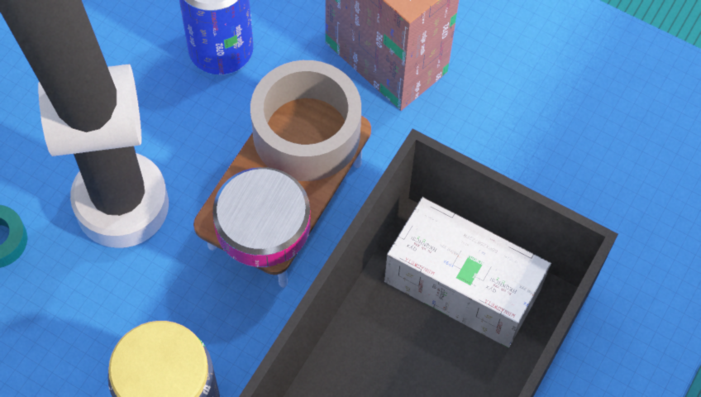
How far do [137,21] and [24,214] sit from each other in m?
0.24

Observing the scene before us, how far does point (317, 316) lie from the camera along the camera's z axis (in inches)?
43.69

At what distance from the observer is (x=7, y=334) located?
1171 millimetres

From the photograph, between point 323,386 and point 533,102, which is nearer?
point 323,386

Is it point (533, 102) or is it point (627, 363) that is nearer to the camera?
point (627, 363)

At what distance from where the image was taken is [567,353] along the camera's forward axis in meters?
1.17

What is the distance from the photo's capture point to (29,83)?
1.29m

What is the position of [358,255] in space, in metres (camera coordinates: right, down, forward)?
(0.007, 0.051, 1.147)

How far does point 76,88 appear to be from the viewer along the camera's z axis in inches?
36.96

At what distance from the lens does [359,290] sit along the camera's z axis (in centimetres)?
119.2

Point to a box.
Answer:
[465,271]

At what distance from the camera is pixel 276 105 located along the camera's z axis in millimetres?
1200

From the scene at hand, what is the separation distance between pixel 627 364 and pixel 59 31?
607 mm

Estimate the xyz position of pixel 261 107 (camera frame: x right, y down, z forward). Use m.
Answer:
(-0.079, -0.081, 1.153)

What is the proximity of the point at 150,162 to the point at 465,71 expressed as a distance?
330mm

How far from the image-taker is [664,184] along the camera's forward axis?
4.099ft

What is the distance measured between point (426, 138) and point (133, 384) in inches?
12.91
